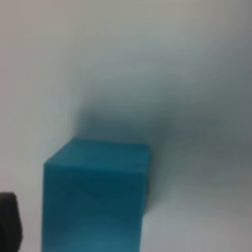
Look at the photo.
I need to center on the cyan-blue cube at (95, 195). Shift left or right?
left
